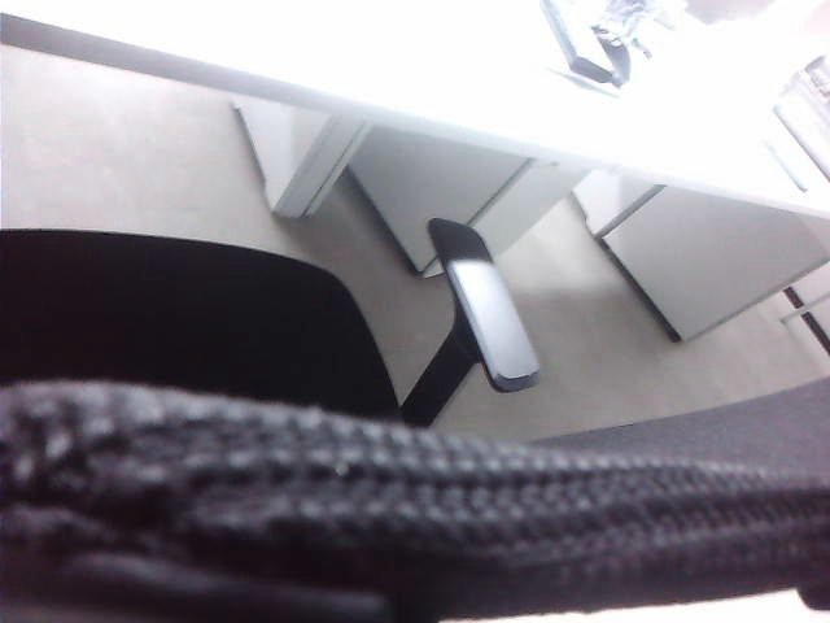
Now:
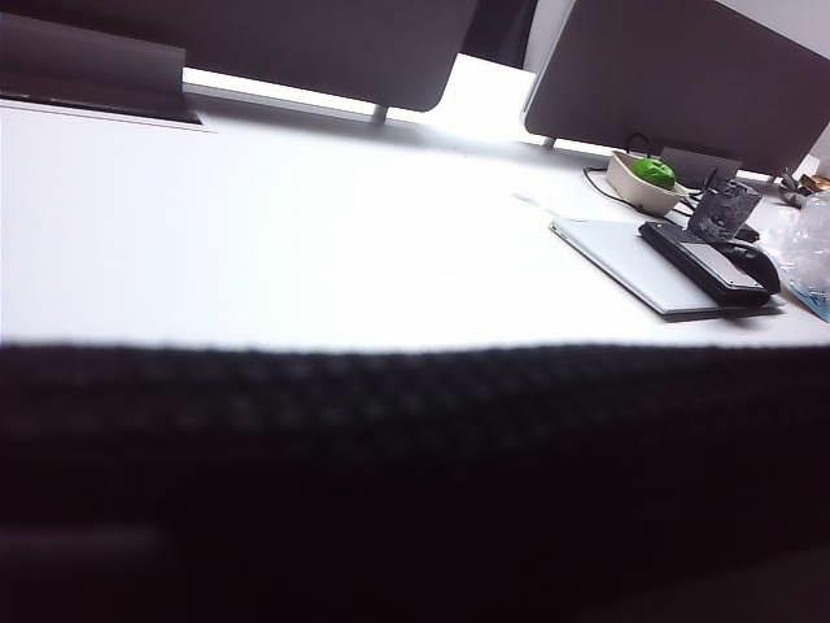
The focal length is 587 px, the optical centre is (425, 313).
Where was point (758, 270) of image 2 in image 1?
[615, 56]
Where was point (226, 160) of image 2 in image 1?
out of view
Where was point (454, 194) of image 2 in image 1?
out of view
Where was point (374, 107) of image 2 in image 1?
out of view
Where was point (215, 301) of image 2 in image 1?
out of view
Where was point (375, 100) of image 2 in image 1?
out of view
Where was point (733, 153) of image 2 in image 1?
out of view
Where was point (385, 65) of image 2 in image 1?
out of view
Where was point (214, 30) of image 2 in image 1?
out of view
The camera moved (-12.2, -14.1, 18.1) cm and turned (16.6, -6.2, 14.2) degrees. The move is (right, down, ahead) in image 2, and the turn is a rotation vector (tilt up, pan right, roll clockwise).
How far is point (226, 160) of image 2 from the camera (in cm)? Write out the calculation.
Match in image 1: out of view, so can't triangulate
Estimated depth ~ 64.1 cm
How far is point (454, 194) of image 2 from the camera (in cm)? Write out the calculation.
Match in image 1: out of view, so can't triangulate
Estimated depth ~ 80.3 cm
